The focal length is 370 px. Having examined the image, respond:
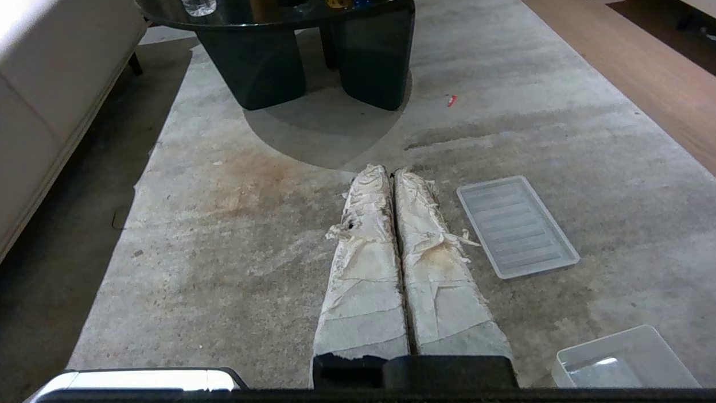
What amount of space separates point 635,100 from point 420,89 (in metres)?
0.660

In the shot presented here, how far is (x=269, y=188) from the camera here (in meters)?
1.028

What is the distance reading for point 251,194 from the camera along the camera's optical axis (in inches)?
40.10

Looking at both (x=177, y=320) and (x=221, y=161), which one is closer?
(x=177, y=320)

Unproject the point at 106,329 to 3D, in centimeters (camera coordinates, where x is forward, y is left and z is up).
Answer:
(79.6, 54.9, -27.9)

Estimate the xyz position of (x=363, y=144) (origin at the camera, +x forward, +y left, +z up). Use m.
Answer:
(1.105, -0.014, 0.168)

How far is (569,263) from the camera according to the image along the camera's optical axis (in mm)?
777

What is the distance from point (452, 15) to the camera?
1.612 meters

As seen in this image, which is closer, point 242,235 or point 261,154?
point 242,235

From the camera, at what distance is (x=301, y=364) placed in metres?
0.703

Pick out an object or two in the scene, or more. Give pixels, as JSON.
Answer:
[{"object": "clear box", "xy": [621, 361]}]

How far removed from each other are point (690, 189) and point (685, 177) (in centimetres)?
4.4

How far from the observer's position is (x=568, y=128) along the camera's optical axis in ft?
3.478

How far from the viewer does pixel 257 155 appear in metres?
1.125

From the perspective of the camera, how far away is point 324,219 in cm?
93.4

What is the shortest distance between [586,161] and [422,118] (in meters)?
0.471

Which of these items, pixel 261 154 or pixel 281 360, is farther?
pixel 261 154

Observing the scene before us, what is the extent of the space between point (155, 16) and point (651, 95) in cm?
139.5
